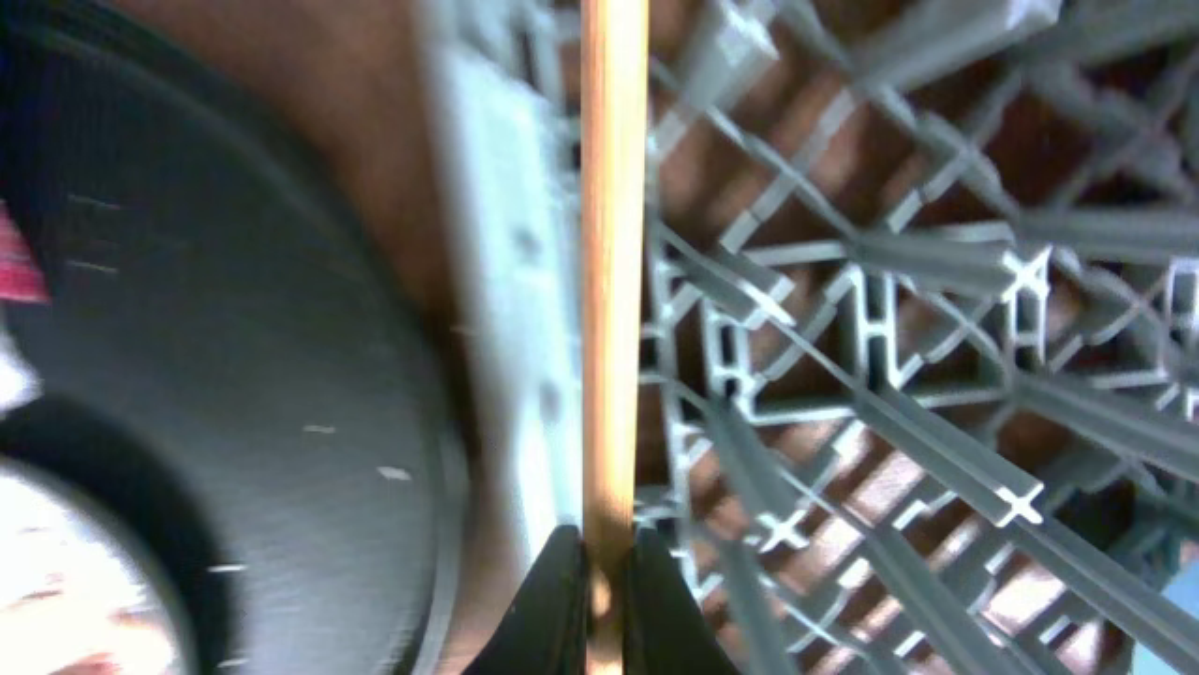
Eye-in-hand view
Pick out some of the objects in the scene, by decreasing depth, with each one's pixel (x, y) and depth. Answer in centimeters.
- black round tray: [227, 362], 22.9 cm
- gray plastic basket: [954, 420], 21.2 cm

